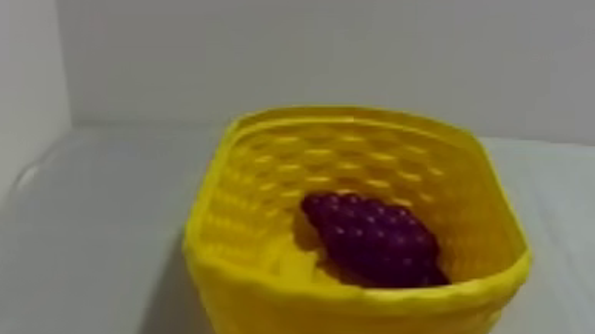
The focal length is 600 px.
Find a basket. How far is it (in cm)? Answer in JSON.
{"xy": [305, 327], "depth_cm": 27.9}
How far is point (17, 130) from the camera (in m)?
0.573
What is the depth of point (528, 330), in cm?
40.8
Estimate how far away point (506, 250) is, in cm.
32.6
